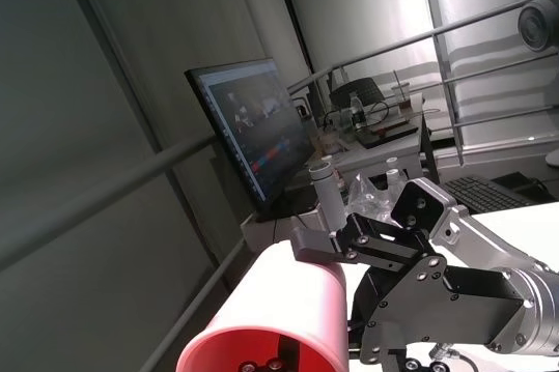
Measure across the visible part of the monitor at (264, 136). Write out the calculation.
Actual size ≈ 36.8 cm
Opposite edges: (227, 64), (287, 180)
Size in the image = √((287 - 227)² + (180 - 64)²) = 131 px
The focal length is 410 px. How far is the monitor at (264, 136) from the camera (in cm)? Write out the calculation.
Distance from the camera = focal length · actual size / size in the image = 410 · 36.8 / 131 = 115.2 cm
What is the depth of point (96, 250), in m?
0.998
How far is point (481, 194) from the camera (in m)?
1.220
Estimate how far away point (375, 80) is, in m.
3.243
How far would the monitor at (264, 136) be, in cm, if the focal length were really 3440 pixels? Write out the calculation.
Distance from the camera = focal length · actual size / size in the image = 3440 · 36.8 / 131 = 966.4 cm
